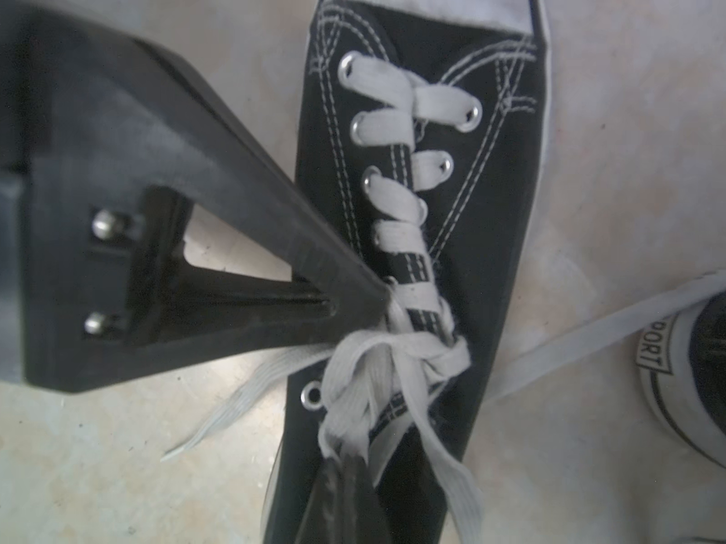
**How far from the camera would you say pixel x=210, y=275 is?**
8.4 centimetres.

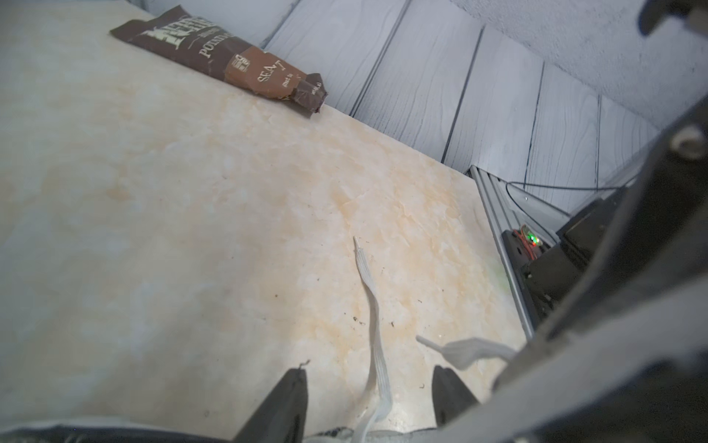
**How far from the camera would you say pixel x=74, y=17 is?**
31.5 centimetres.

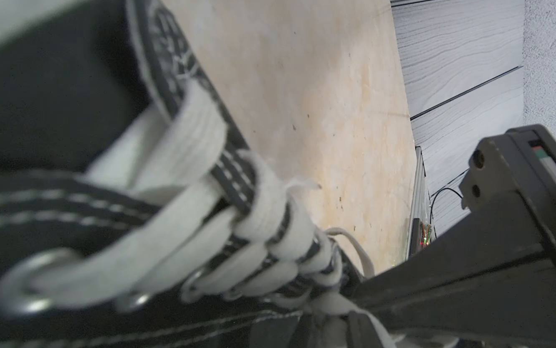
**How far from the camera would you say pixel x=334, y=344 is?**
8.7 centimetres.

